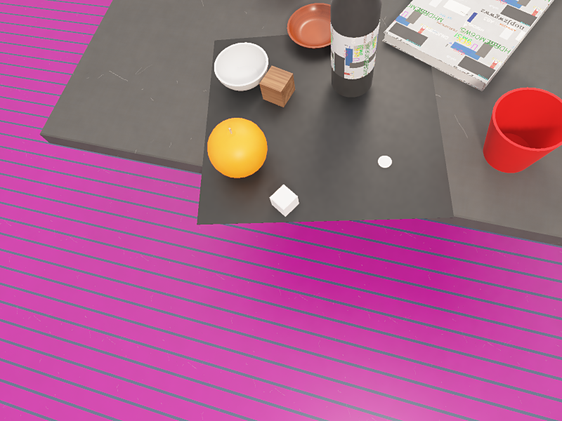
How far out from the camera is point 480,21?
24.59 inches

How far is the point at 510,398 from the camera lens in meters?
1.007

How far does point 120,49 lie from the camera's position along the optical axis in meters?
0.711

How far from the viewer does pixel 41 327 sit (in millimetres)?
1208

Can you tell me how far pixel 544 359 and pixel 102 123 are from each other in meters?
1.100

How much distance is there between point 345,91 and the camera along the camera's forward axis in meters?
0.611

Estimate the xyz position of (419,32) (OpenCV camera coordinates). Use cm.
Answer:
(20.3, -26.2, 63.0)

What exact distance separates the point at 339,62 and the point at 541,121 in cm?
26.0

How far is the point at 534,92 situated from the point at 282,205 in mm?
329

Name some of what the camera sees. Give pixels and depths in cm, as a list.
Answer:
- cup [524,128]: 54.9 cm
- cube [284,200]: 54.2 cm
- block [277,86]: 60.0 cm
- bowl [242,66]: 66.1 cm

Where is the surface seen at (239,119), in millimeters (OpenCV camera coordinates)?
(-53, -117, 549)

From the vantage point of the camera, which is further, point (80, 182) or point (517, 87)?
point (80, 182)

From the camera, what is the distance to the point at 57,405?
1121mm

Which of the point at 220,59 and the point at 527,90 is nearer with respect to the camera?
the point at 527,90

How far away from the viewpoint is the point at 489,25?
61.9 centimetres

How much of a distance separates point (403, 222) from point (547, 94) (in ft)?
2.376

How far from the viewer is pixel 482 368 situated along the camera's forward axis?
1.038 metres
